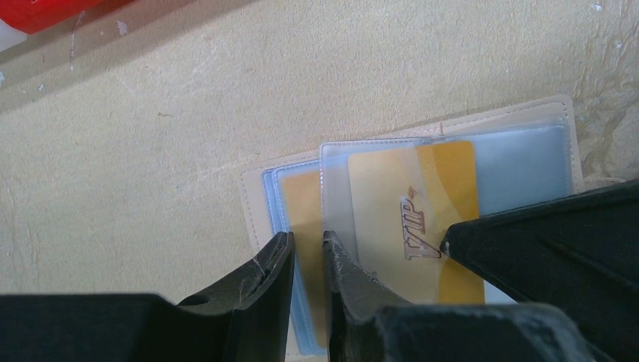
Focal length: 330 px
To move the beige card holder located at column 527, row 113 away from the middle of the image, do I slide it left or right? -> Right
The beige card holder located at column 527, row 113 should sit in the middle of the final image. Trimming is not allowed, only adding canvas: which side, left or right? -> Right
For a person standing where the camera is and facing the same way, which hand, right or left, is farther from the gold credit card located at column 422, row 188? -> Left
